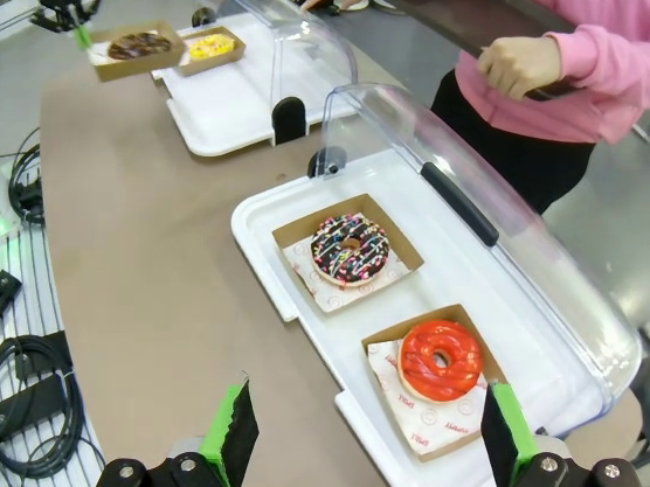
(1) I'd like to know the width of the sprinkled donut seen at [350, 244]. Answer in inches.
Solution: about 4 inches
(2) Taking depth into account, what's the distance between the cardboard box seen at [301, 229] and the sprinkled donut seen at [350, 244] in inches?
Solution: about 3 inches
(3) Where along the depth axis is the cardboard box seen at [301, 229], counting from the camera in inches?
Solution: about 21 inches
